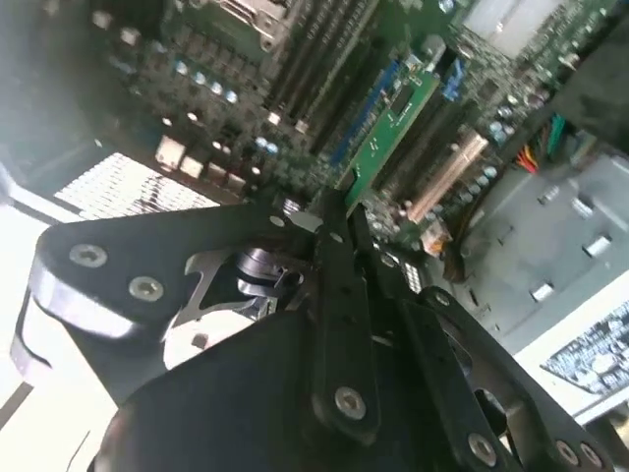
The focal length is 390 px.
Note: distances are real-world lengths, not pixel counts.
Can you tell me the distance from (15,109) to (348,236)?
0.227 meters

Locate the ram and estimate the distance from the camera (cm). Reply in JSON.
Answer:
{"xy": [393, 129], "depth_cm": 14.9}

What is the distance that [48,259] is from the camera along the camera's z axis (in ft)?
0.229

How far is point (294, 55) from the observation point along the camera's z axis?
0.284m

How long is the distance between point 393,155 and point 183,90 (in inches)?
6.89

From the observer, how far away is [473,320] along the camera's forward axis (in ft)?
0.393

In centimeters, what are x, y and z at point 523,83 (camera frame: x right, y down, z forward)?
(15.4, -10.9, 28.2)

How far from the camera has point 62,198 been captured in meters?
0.230

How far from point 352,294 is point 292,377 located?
0.092ft

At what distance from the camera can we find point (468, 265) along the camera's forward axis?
306mm

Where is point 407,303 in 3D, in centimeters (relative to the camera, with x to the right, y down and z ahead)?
(2.5, 1.9, 10.3)

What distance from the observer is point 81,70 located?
296 millimetres

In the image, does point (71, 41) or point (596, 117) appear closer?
point (596, 117)

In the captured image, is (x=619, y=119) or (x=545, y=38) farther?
(x=545, y=38)

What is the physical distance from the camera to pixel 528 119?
0.288 metres

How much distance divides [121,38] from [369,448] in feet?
1.059

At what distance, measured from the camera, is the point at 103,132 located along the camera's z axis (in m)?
0.300

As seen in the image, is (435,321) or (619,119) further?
(619,119)
